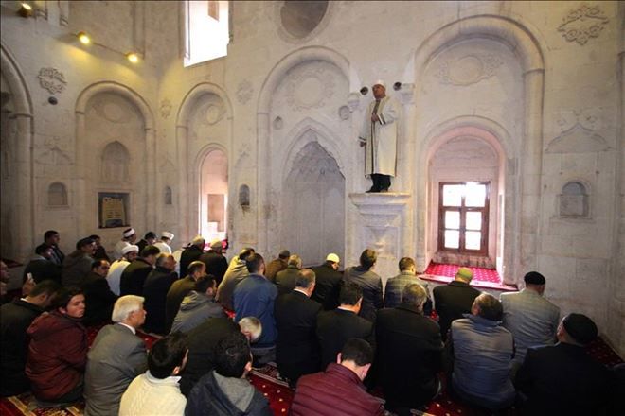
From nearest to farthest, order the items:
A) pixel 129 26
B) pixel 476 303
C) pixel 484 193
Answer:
pixel 476 303 → pixel 484 193 → pixel 129 26

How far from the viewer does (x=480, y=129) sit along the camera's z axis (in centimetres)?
566

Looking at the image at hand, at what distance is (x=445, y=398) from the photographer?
3098 mm

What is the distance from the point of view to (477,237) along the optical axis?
6891mm

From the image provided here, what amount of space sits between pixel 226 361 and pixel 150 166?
864cm

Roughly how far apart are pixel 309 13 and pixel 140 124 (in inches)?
214

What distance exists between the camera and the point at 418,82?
19.1 ft

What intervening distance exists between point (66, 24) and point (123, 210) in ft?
14.9

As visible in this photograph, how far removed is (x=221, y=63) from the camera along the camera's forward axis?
799cm

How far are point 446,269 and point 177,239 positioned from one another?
679cm

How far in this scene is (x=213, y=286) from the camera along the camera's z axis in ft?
10.6

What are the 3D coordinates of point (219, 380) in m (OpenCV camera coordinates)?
(-0.50, 0.93, 1.74)

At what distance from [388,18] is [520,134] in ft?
10.2

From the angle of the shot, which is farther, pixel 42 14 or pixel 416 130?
pixel 42 14

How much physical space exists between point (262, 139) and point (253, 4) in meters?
3.16

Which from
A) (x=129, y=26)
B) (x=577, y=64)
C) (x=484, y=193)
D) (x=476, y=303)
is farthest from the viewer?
(x=129, y=26)

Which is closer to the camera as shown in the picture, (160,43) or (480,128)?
(480,128)

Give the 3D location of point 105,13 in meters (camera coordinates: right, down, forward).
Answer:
(-5.24, -4.92, 8.17)

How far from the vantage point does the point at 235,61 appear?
7.77 metres

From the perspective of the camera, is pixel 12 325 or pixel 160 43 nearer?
pixel 12 325

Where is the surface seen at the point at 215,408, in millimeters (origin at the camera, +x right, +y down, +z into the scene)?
(-504, 1044, 1676)

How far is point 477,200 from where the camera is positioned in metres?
6.89

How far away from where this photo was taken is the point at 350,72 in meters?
6.26
